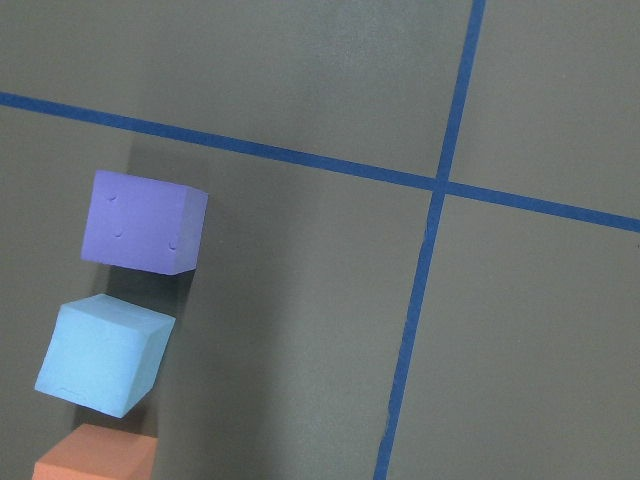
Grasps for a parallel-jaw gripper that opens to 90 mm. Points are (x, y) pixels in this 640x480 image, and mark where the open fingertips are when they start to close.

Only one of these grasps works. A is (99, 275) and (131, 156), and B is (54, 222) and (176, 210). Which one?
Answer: A

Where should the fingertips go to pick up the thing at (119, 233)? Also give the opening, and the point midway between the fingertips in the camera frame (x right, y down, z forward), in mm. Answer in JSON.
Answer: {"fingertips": [[132, 162], [167, 282]], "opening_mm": 90, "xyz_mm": [-122, -11, 331]}

